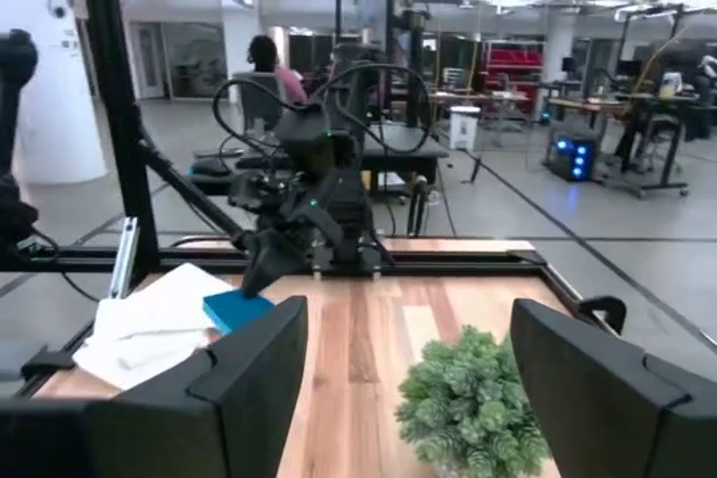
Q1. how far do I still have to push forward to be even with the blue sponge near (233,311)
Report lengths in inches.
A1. Roughly 12.0 inches.

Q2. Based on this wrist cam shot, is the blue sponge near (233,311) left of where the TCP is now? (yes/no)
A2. yes

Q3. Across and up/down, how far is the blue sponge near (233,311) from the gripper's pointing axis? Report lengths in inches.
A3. Left by 6.2 inches, then down by 6.9 inches.

